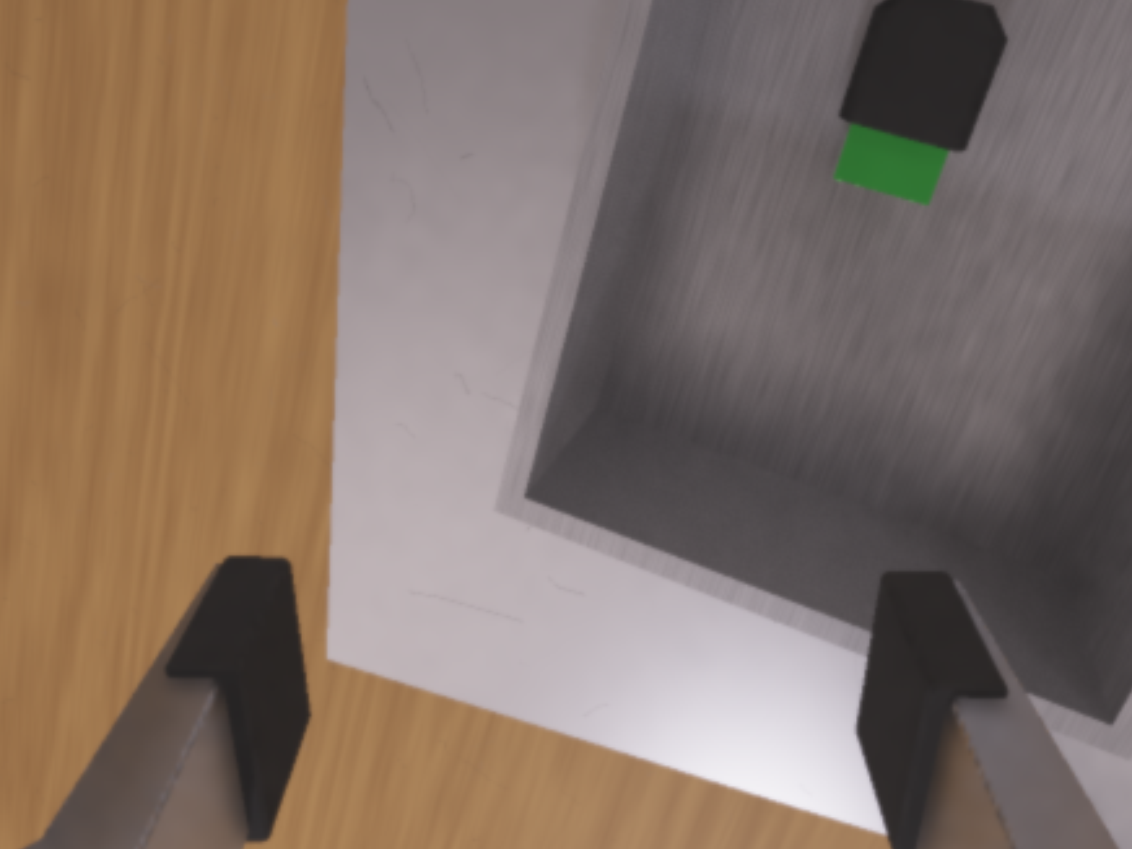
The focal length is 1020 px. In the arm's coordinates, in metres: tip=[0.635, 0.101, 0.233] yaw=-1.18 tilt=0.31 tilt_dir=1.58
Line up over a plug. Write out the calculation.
Plug: at (917, 89)
Going straight down, the gripper lands at: (758, 306)
Offset right in the picture: about 0.033 m
Offset up in the picture: about 0.058 m
Picture right, in the arm's axes = (cos(yaw), sin(yaw)) = (cos(-1.18), sin(-1.18)) = (0.381, -0.925)
Picture up, in the arm's axes = (-sin(yaw), cos(yaw)) = (0.925, 0.381)
Move = offset right * picture right + offset up * picture up = 0.033 * (0.381, -0.925) + 0.058 * (0.925, 0.381) = (0.066, -0.008) m
Goal = tip + move = (0.635, 0.101) + (0.066, -0.008) = (0.701, 0.093) m
Length of the move = sqrt(0.066^2 + (-0.008)^2) = 0.066 m
Already lined up (within 0.02 m)? 0.066 >= 0.02, so no
